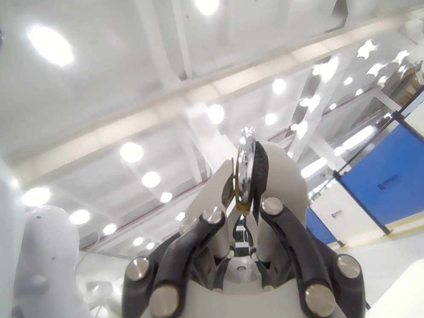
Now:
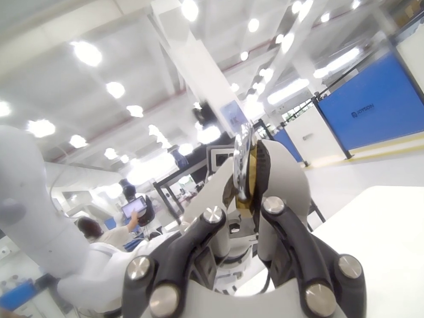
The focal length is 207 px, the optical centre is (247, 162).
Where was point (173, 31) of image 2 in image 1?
[202, 130]
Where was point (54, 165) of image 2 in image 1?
[83, 253]
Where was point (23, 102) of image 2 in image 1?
[68, 193]
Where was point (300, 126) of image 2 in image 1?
[326, 204]
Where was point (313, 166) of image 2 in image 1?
[348, 245]
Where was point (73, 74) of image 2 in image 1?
[116, 168]
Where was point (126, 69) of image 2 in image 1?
[161, 162]
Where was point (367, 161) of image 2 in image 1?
[408, 235]
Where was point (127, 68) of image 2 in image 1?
[162, 161]
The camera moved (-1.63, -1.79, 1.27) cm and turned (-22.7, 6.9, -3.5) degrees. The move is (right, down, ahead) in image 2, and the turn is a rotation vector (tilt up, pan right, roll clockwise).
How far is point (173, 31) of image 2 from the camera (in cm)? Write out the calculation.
In image 1: (202, 130)
Lens distortion: small
With the camera's turn undone = (202, 130) rotated by (22.7, -6.9, 3.5) degrees = (170, 27)
Shift in y = 27 - 31 = -4 px, too small to triangulate
Depth ≈ 246.2 cm
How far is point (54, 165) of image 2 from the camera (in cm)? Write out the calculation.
In image 1: (83, 253)
Lens distortion: too large to triangulate
Depth ≈ 414.1 cm
